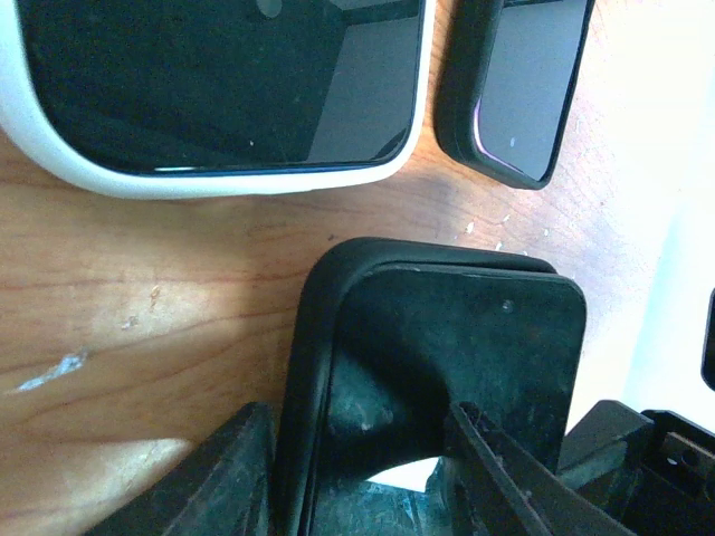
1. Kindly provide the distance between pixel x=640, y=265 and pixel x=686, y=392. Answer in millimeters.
roughly 283 mm
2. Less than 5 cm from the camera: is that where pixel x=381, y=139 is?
no
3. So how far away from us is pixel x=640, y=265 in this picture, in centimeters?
Roughly 50.0 cm.
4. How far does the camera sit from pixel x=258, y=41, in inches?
The camera is 2.5 in from pixel x=258, y=41.
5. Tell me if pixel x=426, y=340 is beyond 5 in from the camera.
no
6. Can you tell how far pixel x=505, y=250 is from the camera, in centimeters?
Close to 18.2 cm.
